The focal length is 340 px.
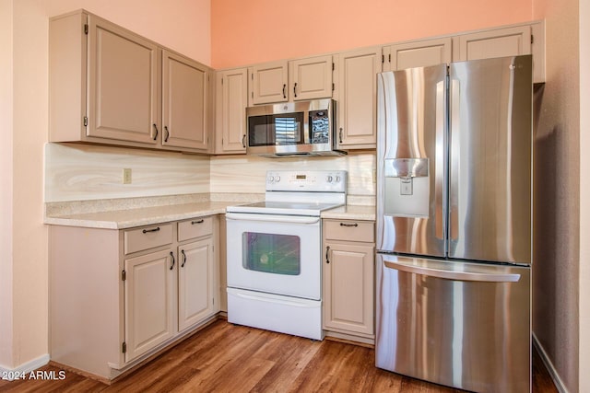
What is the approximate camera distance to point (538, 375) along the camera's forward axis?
1.89 m

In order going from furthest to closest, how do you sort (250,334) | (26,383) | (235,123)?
(235,123)
(250,334)
(26,383)

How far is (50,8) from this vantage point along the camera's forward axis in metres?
1.99

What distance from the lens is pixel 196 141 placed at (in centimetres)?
279

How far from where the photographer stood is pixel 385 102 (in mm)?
1868

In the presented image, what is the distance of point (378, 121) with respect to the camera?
6.23ft

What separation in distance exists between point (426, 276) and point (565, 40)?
1.37m

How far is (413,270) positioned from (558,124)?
111 centimetres

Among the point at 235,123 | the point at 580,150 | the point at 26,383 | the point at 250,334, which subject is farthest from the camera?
the point at 235,123

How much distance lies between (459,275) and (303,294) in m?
1.02

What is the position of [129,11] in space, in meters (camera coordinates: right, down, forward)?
(-1.20, -1.35, 2.51)

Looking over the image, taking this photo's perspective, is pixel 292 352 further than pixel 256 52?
No

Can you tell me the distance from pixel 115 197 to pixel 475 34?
2.63 meters

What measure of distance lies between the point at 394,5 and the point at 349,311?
2348 millimetres

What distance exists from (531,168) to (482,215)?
0.30m

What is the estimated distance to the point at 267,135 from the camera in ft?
8.85

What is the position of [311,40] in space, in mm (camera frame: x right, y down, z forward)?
(140, -1350, 2986)

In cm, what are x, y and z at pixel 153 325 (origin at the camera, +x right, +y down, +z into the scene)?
(-83, 76, 203)

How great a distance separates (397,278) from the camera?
73.4 inches

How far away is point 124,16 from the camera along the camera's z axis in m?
2.47

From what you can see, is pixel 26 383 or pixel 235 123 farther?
pixel 235 123

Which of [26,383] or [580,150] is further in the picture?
[26,383]

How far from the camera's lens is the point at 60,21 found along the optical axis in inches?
76.7
